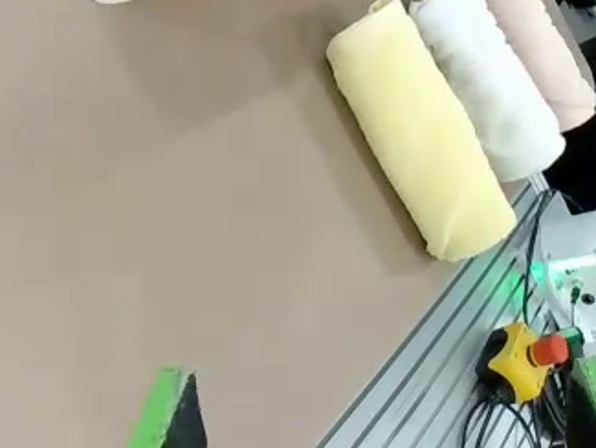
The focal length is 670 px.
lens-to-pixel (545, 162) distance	63.7 centimeters
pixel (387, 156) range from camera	52.8 centimeters
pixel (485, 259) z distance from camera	90.4 centimeters
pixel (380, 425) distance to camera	66.7 centimeters
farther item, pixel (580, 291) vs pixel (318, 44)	Pixel (580, 291)
